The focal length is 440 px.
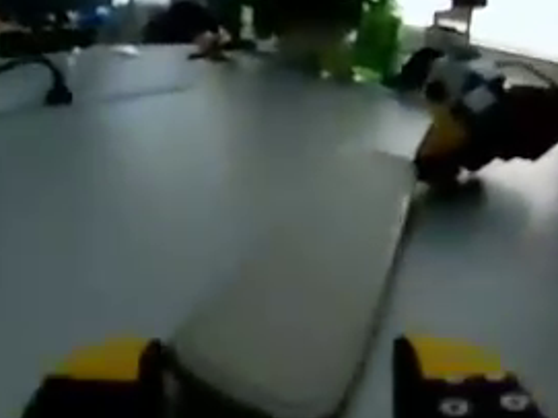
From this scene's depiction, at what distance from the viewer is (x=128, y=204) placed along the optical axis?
263 mm

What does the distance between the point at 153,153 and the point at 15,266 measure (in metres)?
0.189

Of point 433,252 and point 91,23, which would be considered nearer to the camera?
point 433,252

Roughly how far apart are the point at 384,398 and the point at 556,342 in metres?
0.097

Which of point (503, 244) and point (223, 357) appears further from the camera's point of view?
point (503, 244)

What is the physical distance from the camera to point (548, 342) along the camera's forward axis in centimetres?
17.0

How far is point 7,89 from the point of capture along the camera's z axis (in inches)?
20.79

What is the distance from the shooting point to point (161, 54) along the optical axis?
101.9 centimetres

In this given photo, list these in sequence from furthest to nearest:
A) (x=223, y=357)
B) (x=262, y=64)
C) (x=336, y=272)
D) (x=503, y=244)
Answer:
1. (x=262, y=64)
2. (x=503, y=244)
3. (x=336, y=272)
4. (x=223, y=357)

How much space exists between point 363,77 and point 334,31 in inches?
4.77

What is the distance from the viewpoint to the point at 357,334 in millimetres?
132

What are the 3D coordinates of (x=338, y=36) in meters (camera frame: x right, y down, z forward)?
(0.133, -0.379, 0.889)

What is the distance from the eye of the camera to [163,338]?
16.3cm

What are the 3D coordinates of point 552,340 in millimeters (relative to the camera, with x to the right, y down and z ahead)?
(130, 68, 171)

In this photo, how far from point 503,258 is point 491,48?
229.0 centimetres

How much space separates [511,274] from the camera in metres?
0.225

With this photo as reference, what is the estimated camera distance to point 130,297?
18.3cm

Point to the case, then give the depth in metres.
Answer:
(301, 301), 0.140 metres
